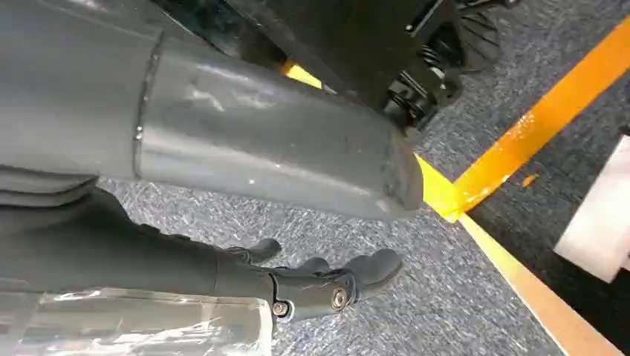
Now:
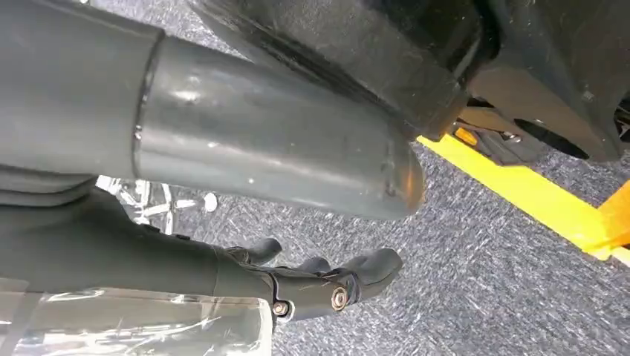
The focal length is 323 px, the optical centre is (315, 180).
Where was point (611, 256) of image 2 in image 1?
[457, 221]
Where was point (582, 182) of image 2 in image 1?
[445, 162]
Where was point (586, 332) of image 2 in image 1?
[437, 277]
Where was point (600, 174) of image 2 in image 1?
[458, 157]
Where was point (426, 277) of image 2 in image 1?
[327, 236]
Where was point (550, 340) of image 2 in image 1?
[413, 285]
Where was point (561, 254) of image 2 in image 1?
[427, 218]
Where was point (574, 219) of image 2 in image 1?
[438, 191]
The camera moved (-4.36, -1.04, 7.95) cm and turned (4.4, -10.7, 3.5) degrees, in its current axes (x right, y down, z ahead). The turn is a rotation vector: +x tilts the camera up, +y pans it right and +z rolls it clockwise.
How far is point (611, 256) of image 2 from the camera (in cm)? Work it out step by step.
Same point in image 1: (457, 221)
Lens distortion: small
Without the rotation = (457, 221) rotated by (-4.4, 10.7, -3.5) degrees = (542, 241)
Disparity in x = 542 - 611 = -69 px
Pixels from centre = 542 - 315 = 227 px
Depth = (focal length * move right - pixels from centre * move ahead) / disparity = (323 * (-4.36) - 227 * 7.95) / (-69) = (-1408.28 - 1804.65) / (-69) = -3212.93 / (-69) = 46.6 cm
